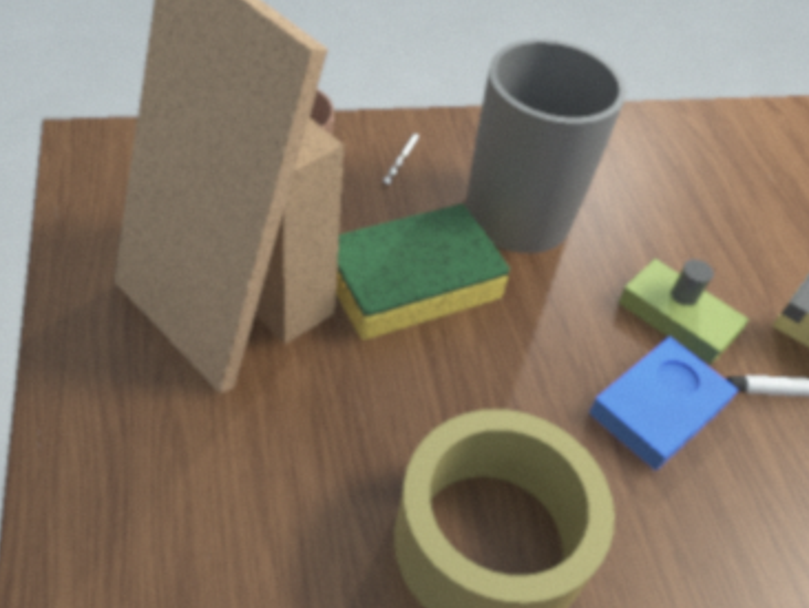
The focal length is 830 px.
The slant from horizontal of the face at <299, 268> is 90°.
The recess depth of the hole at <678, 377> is 0.4 centimetres.
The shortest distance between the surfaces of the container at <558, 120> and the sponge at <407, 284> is 1.0 centimetres.
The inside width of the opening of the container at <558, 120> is 7.4 centimetres.
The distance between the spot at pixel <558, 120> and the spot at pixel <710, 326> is 16.0 centimetres.
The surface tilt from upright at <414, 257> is 90°.
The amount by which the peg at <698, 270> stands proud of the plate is 2.4 centimetres.
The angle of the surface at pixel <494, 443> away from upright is 0°.
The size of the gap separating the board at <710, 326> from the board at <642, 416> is 1.4 centimetres.
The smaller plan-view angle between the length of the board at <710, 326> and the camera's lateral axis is 42°.
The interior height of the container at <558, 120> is 10.1 centimetres.
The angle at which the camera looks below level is 49°.
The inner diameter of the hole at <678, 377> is 2.5 centimetres.
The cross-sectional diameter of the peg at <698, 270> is 1.8 centimetres.
